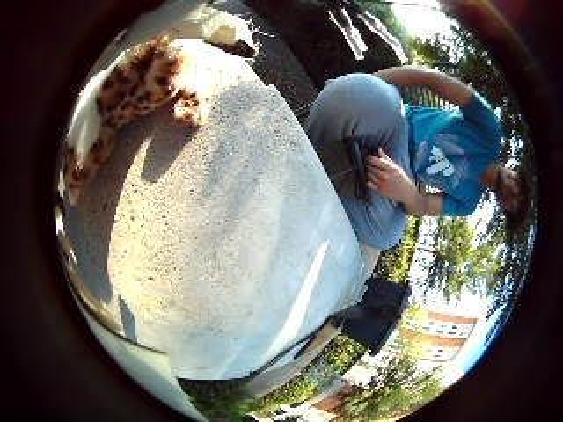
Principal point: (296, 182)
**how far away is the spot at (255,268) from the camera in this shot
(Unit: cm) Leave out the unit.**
14.6

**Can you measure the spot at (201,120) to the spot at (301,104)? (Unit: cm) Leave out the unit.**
94.5

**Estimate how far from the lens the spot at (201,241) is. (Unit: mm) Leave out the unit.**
102

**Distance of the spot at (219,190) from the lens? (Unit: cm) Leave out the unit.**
11.2

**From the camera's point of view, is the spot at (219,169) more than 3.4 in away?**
yes

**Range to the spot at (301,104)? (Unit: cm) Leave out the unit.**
82.6

